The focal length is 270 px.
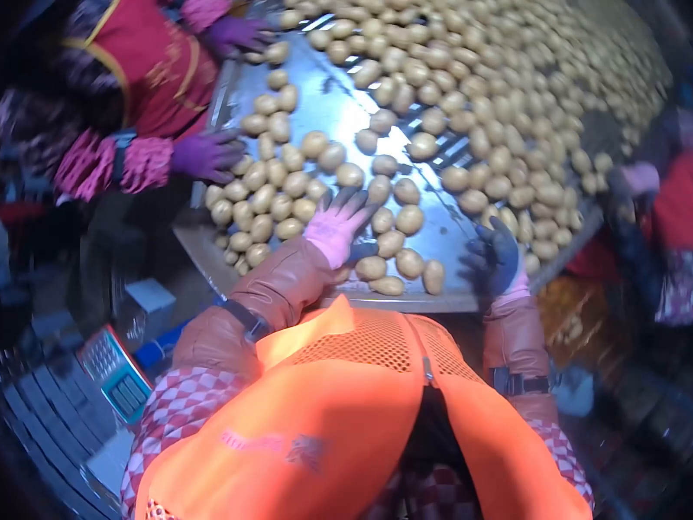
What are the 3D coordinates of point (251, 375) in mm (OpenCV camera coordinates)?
(-109, 134, 273)

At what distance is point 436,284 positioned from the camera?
518 mm

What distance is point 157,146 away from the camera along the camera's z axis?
0.381 meters

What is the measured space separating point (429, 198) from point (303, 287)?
317mm

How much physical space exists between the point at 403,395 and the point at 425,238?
389mm

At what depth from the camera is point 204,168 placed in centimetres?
46.6

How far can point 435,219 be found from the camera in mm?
528

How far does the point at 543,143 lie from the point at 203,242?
3.197 feet

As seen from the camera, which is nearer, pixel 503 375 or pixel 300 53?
pixel 503 375

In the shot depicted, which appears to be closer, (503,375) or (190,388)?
(190,388)

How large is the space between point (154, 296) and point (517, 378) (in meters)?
1.713

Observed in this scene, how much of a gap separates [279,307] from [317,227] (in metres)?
0.170

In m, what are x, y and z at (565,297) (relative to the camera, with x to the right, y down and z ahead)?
(0.830, 0.154, 0.753)

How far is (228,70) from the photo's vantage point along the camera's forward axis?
0.467 m

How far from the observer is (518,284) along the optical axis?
36.1 centimetres

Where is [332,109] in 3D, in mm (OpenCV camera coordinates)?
(-32, -322, 507)

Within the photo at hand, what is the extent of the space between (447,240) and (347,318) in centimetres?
31.5

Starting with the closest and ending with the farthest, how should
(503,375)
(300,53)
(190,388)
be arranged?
(190,388)
(503,375)
(300,53)

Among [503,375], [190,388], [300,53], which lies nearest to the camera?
[190,388]

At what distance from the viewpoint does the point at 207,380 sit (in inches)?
8.70

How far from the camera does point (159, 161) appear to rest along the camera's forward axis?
1.302 feet

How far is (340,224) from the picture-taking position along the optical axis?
0.477 m
